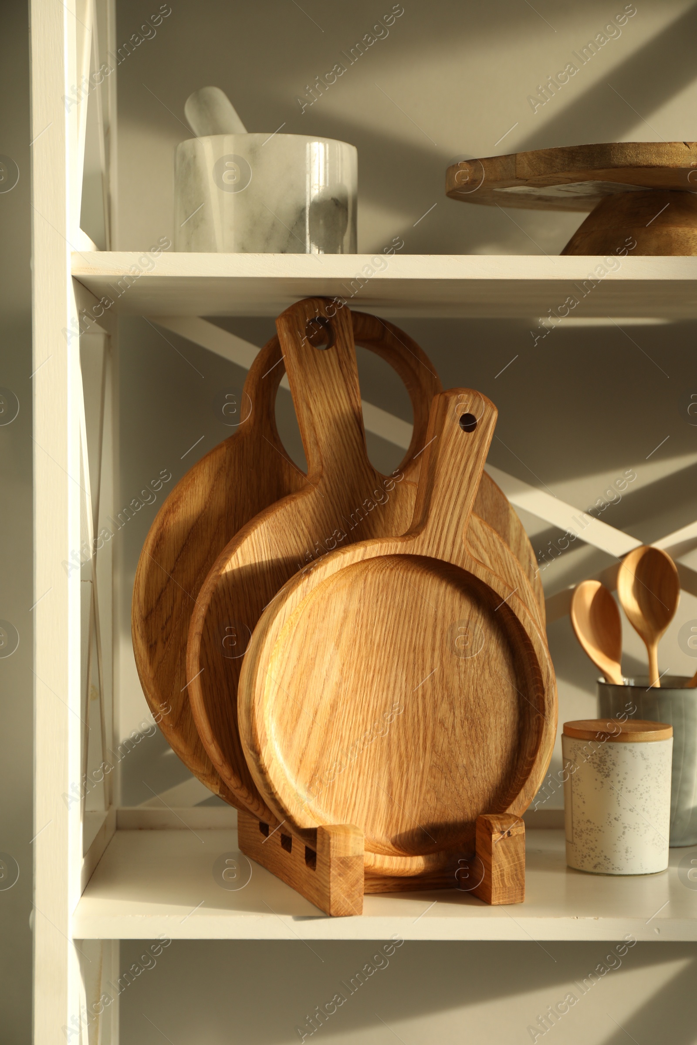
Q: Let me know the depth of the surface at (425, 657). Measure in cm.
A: 116.7 cm
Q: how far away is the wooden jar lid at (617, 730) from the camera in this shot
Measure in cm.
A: 117.1 cm
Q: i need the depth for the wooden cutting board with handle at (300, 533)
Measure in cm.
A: 117.0 cm
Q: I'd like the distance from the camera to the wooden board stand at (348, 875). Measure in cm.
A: 107.8 cm
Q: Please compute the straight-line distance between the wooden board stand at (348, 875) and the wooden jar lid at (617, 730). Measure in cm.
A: 25.4 cm
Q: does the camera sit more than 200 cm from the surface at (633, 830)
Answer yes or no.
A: No
